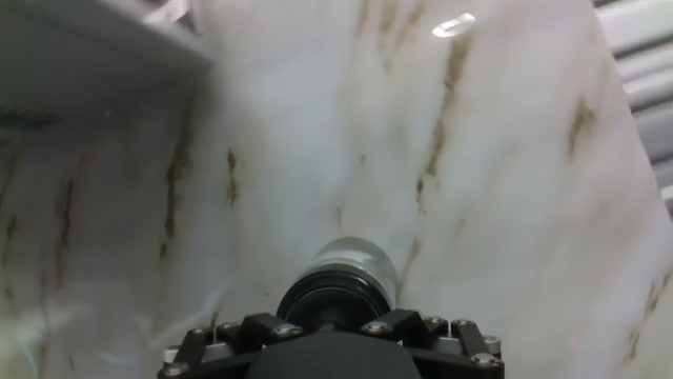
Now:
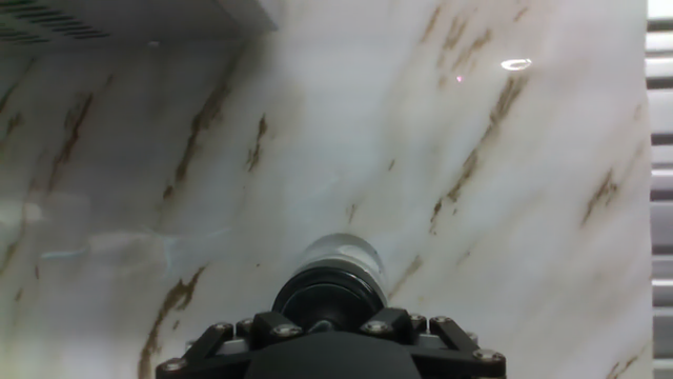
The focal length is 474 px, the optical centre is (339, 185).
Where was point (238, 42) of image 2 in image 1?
[187, 89]
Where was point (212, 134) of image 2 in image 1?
[188, 181]
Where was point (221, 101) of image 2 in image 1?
[187, 148]
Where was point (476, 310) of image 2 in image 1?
[490, 277]
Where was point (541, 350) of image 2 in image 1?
[569, 299]
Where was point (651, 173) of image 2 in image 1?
[623, 87]
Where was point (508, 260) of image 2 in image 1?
[506, 218]
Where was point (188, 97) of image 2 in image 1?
[157, 154]
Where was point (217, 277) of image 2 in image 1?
[230, 316]
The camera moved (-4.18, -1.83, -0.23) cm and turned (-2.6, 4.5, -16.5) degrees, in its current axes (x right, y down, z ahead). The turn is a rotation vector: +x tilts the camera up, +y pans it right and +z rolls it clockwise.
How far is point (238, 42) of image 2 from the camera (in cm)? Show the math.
In image 1: (187, 89)
Lens distortion: small
Without the rotation = (187, 89) rotated by (2.6, -4.5, 16.5) degrees = (182, 17)
Parallax in x = 182 - 238 = -56 px
Pixels from centre = 182 - 339 = -157 px
Depth = (focal length · move right - pixels from centre · move ahead) / parallax = (474 · (-4.18) - (-157) · (-0.23)) / (-56) = (-1981.32 - 36.11) / (-56) = -2017.43 / (-56) = 36.0 cm
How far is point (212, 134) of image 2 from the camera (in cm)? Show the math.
In image 1: (188, 181)
Lens distortion: small
Without the rotation = (188, 181) rotated by (2.6, -4.5, 16.5) degrees = (157, 110)
Parallax in x = 157 - 212 = -55 px
Pixels from centre = 157 - 339 = -182 px
Depth = (focal length · move right - pixels from centre · move ahead) / parallax = (474 · (-4.18) - (-182) · (-0.23)) / (-55) = (-1981.32 - 41.86) / (-55) = -2023.18 / (-55) = 36.8 cm
